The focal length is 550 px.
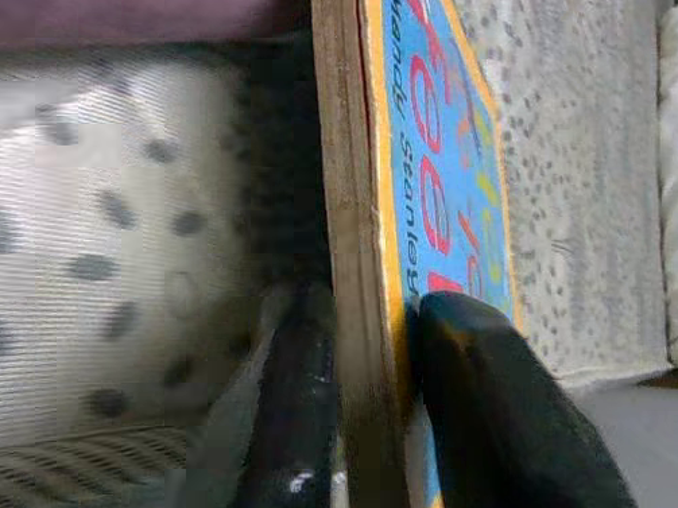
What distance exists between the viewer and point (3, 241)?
0.095m

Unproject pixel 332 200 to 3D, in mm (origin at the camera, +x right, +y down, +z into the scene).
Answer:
(-1, -9, 96)

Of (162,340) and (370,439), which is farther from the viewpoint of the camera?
(162,340)

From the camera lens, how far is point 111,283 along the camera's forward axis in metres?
0.110

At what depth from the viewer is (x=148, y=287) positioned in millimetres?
117

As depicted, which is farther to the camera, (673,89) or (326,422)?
(673,89)

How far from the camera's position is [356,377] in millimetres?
85

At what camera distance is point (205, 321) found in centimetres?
12.8

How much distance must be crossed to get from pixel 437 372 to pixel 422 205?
46 mm

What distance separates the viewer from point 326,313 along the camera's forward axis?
85 mm

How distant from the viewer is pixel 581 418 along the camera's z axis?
2.52 inches

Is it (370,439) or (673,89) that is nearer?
(370,439)

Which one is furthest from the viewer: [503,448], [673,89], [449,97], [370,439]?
[673,89]

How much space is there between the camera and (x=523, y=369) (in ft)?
0.224

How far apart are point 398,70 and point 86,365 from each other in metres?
0.086

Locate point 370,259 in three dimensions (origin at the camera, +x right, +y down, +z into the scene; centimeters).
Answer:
(0.5, 0.1, 9.0)

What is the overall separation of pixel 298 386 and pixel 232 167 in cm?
8.3

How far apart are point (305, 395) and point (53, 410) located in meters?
0.058

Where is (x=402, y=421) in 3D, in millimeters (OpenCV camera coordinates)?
(10, 26, 83)

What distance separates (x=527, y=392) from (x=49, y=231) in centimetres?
8.7

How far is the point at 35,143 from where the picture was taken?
3.93 inches

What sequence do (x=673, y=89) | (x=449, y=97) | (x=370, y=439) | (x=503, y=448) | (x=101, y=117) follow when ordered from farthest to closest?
(x=673, y=89) > (x=449, y=97) > (x=101, y=117) > (x=370, y=439) > (x=503, y=448)
